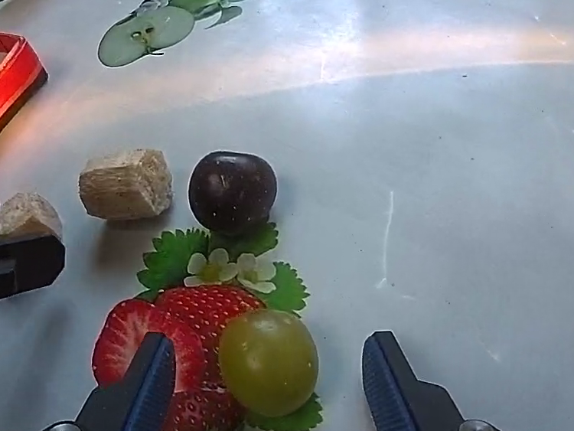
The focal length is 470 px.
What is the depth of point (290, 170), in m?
0.17
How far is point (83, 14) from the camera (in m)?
0.28
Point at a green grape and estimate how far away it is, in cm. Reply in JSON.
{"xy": [268, 361], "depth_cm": 11.1}
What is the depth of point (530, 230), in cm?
13.7
